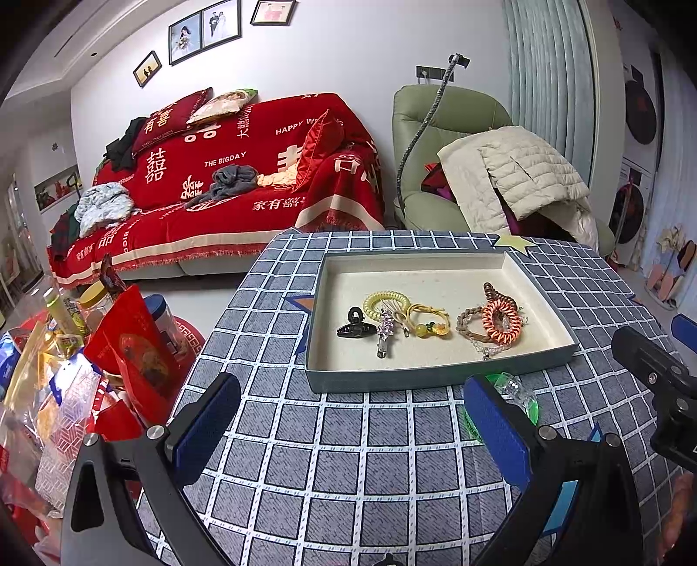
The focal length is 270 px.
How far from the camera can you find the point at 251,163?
4.589 ft

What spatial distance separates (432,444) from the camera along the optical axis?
0.192 m

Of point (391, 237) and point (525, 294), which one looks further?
point (391, 237)

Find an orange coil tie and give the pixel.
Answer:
(502, 321)

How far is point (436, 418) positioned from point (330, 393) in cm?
10.0

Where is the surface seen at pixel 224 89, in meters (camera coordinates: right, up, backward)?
(-0.933, 1.523, -1.357)

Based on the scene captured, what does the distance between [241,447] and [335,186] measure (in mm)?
896

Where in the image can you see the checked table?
[349, 470]

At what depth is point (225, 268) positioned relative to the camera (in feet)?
3.949

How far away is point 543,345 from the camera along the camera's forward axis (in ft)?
0.852

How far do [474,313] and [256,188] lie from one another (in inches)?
51.27

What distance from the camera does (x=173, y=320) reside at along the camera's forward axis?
0.515m

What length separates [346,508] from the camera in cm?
15.4

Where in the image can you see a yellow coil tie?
(390,301)

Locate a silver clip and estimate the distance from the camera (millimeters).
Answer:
[384,332], 279 millimeters

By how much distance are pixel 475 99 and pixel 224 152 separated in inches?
59.72

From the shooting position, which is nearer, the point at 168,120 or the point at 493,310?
the point at 493,310

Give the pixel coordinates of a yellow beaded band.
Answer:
(429, 323)

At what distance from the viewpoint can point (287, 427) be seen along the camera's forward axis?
213 mm

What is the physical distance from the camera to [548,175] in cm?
56.7

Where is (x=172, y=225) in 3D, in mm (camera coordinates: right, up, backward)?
(-898, 365, -1097)

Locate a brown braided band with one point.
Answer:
(473, 325)

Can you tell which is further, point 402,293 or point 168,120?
point 168,120
